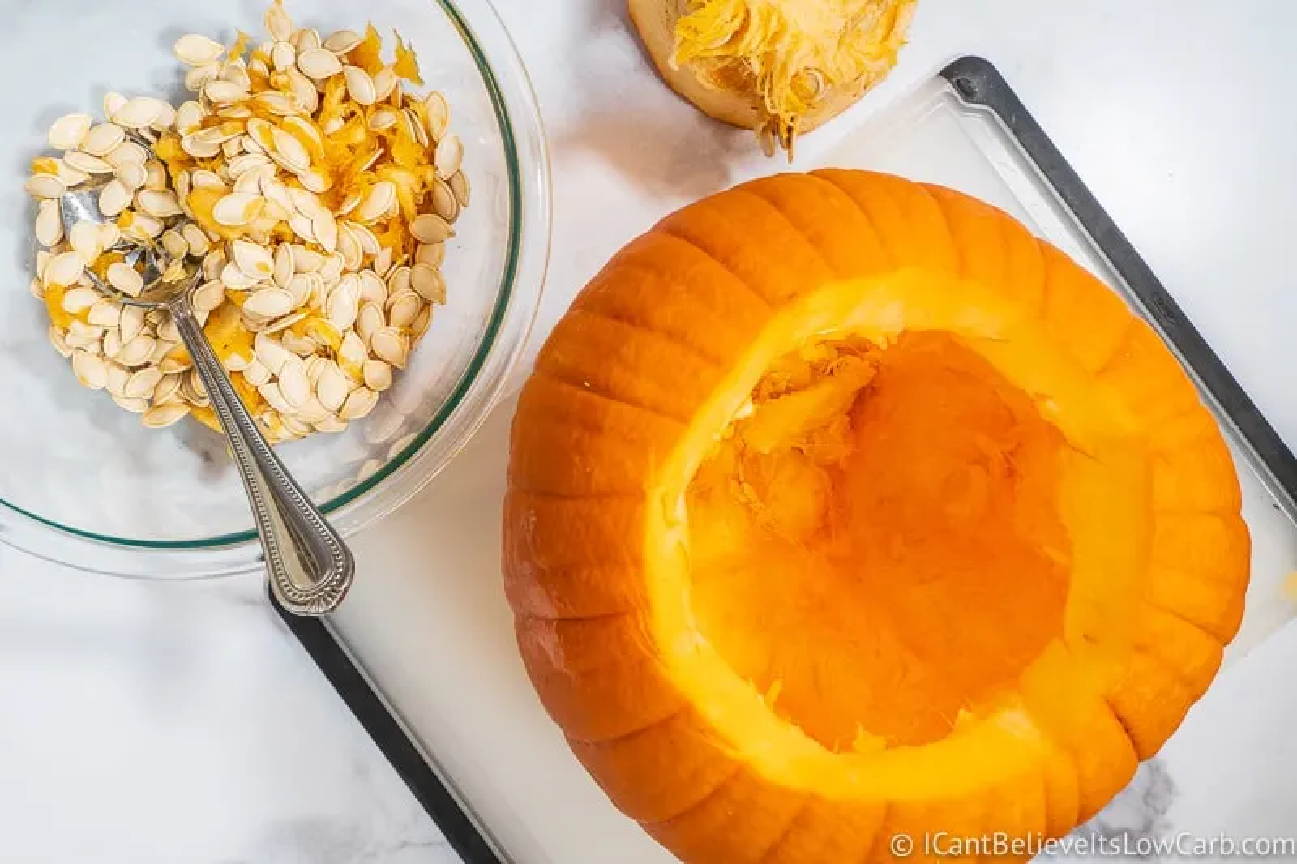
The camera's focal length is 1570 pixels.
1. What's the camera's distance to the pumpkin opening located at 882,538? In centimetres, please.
56.3 cm
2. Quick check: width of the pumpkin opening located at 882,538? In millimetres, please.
132 mm
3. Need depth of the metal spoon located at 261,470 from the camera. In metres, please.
0.522 m
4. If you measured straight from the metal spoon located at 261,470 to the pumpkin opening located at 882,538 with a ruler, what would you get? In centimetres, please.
21.8 cm
